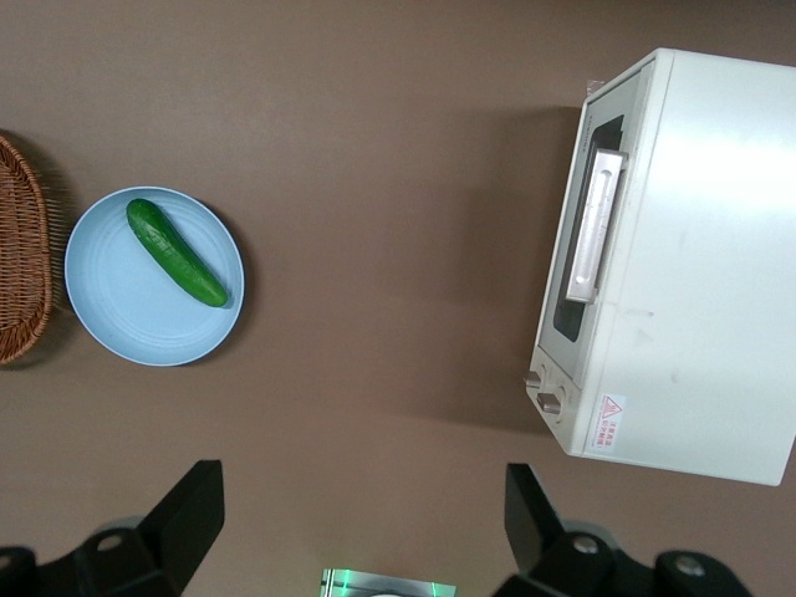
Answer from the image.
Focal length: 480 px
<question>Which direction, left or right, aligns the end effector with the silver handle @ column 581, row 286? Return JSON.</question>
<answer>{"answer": "right"}</answer>
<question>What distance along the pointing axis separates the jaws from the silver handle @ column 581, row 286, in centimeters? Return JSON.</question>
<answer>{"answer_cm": 27.7}</answer>
